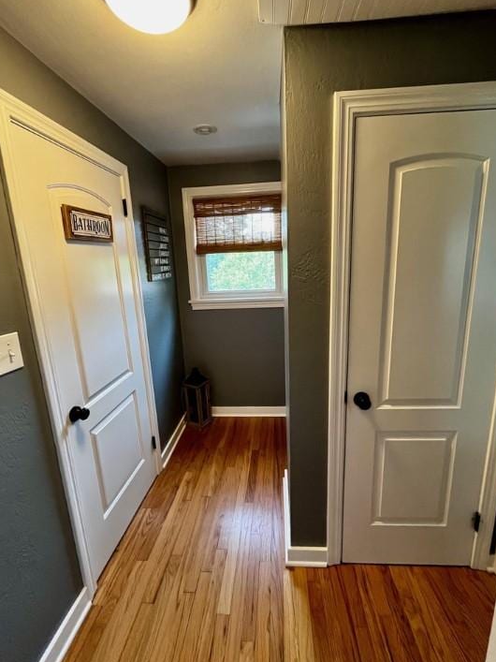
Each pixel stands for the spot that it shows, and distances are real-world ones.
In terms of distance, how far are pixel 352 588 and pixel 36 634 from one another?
1.28 metres

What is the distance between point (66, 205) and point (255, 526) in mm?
1940

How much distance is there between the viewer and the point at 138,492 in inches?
74.3

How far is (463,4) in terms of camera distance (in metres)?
0.89

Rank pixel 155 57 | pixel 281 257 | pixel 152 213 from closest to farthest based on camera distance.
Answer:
1. pixel 155 57
2. pixel 152 213
3. pixel 281 257

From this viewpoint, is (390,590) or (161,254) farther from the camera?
(161,254)

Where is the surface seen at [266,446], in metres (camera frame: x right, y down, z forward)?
(0.16, 0.96, 2.45)

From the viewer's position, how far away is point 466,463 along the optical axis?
1290mm

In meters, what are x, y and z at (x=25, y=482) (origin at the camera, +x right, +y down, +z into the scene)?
(-0.80, 0.54, 1.07)

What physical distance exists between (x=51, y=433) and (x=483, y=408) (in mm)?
1802

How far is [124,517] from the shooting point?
172 cm

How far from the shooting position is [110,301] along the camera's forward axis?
1605mm

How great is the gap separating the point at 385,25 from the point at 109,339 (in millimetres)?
1772

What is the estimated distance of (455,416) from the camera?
1.24 m

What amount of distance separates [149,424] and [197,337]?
0.96 meters

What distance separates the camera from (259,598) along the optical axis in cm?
135

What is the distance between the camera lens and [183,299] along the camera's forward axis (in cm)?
271

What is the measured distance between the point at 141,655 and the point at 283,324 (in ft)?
6.87

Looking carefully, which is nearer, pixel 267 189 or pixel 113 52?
pixel 113 52

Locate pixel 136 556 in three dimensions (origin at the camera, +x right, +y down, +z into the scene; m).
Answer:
(-0.59, 1.20, 1.59)

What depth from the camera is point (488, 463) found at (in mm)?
1273

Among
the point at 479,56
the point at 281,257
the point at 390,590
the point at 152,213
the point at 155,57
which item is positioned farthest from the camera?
the point at 281,257

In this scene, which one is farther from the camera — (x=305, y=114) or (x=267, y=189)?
(x=267, y=189)
